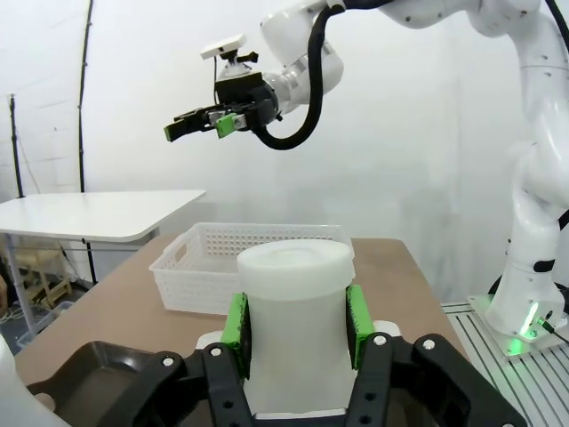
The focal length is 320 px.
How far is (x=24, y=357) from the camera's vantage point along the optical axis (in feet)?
0.997

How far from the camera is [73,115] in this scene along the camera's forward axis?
5.615 feet

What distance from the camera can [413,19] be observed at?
0.449 metres

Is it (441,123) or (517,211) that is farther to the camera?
(441,123)

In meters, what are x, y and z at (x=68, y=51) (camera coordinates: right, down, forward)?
(-1.427, -1.103, 1.587)

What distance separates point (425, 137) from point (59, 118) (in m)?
2.234

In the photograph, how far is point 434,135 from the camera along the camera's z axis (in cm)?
131.8

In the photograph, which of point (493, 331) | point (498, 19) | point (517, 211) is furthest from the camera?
point (493, 331)

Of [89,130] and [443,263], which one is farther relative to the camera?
[89,130]

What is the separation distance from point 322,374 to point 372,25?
4.985 feet

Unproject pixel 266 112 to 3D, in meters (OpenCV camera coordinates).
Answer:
(-0.025, -0.149, 0.439)

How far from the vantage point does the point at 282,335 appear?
0.123 metres

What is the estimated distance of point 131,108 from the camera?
1.600m

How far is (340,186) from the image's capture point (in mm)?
1466

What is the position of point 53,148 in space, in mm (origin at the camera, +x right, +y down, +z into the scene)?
(-1612, -486, 1812)

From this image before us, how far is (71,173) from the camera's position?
1.824 meters

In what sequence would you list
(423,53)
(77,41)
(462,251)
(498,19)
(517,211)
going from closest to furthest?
(498,19) → (517,211) → (423,53) → (462,251) → (77,41)

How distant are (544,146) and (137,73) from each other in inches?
71.80

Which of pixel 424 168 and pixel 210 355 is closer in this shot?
pixel 210 355

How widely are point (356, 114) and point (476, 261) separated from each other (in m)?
0.922

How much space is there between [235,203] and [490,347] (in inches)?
51.32

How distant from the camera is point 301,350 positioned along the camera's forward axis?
0.406 ft

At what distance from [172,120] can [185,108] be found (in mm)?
102
